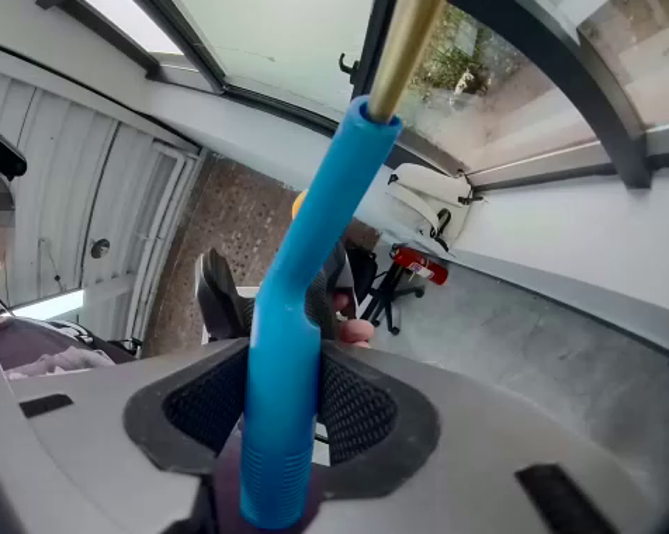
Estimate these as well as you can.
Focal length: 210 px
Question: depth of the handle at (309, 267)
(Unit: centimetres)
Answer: About 8.8 centimetres.

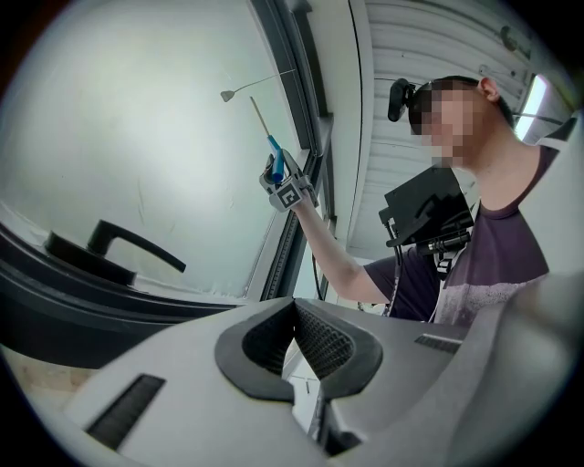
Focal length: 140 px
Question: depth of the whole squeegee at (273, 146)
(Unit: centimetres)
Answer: About 37.0 centimetres.

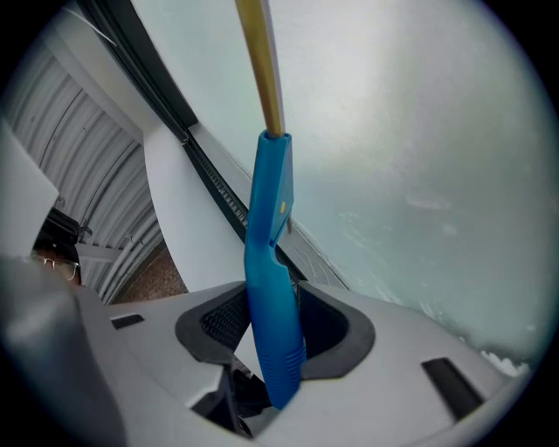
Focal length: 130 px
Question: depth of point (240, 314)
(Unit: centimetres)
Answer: About 7.4 centimetres.

